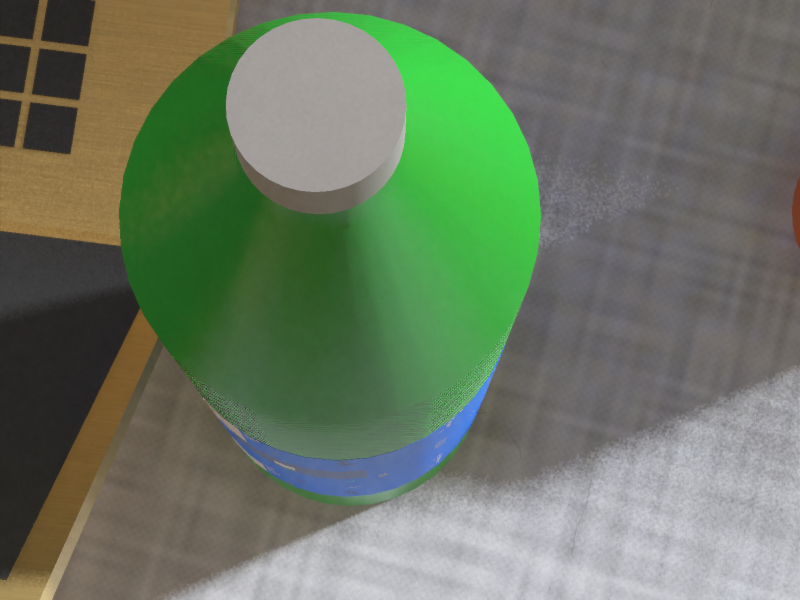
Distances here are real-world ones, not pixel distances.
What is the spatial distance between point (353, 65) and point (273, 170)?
0.022m

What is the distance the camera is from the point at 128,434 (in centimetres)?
60.4

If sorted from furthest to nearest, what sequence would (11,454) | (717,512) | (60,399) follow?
(717,512)
(60,399)
(11,454)

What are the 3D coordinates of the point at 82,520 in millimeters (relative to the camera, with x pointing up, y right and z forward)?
(-54, -78, 447)

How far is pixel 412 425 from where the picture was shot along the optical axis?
409 millimetres

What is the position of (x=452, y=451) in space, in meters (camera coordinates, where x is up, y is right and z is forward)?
(-0.047, 0.016, 0.571)

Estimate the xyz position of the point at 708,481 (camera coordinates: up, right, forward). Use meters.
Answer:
(-0.060, 0.102, 0.603)

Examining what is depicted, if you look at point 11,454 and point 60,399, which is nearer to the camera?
point 11,454

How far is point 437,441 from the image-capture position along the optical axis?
0.481 metres

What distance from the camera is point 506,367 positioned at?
60.9 cm

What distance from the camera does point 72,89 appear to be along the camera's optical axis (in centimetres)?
61.2

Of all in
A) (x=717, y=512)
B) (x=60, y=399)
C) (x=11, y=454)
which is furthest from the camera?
(x=717, y=512)

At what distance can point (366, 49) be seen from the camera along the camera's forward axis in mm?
304

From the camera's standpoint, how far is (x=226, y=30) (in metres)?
0.618

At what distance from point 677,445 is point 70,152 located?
0.225m

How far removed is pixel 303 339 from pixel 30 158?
28.4cm

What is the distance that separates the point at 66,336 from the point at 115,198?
9.0 centimetres

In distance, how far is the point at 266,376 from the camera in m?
0.362

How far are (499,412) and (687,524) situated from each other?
72mm

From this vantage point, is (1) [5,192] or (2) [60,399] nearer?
(2) [60,399]

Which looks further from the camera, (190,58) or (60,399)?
(190,58)

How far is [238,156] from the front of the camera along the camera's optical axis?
31.1 cm

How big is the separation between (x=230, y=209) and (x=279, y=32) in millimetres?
41
